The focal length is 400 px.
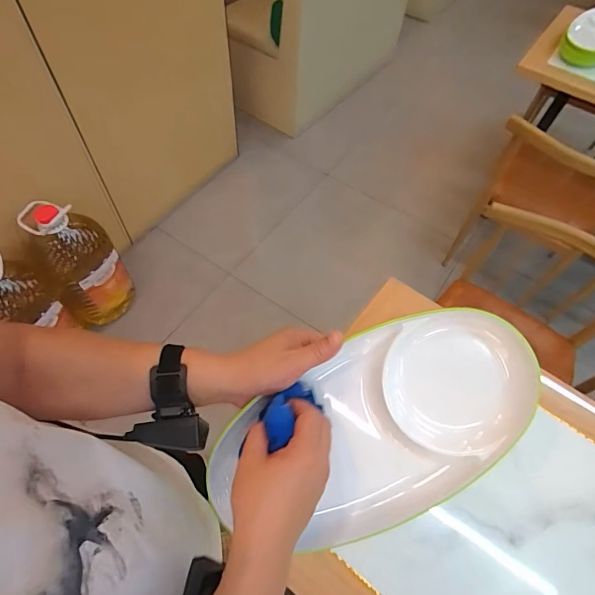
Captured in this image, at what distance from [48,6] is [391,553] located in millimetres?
1526

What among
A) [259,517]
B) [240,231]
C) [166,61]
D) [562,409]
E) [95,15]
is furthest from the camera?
[240,231]

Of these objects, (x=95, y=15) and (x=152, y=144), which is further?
(x=152, y=144)

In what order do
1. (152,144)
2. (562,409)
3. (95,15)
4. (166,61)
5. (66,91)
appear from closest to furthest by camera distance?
(562,409) < (95,15) < (166,61) < (66,91) < (152,144)

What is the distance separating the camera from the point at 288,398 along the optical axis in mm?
416

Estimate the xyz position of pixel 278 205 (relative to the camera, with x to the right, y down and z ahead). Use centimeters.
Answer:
(-8.8, -42.5, 185.3)

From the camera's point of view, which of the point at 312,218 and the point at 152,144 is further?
the point at 312,218

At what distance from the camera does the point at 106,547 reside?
1.026 ft

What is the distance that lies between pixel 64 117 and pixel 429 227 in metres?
1.677

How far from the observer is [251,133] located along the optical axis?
2.013m

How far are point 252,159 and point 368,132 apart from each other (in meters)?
0.681

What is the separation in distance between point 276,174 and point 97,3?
100.9 cm

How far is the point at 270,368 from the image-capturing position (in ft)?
1.334

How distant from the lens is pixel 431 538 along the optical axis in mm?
664

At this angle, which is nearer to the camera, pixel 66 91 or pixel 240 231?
pixel 66 91

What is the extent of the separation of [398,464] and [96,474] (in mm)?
304

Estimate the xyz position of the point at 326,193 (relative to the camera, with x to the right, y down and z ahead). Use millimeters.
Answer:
(142, -504, 1946)

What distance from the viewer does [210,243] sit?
6.008 ft

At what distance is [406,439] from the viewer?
17.85 inches

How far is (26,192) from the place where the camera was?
167.3 centimetres

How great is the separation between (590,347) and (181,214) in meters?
2.042

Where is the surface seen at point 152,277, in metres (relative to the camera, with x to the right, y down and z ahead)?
(-0.675, -0.092, 1.878)

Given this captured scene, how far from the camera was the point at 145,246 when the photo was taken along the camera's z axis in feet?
6.008
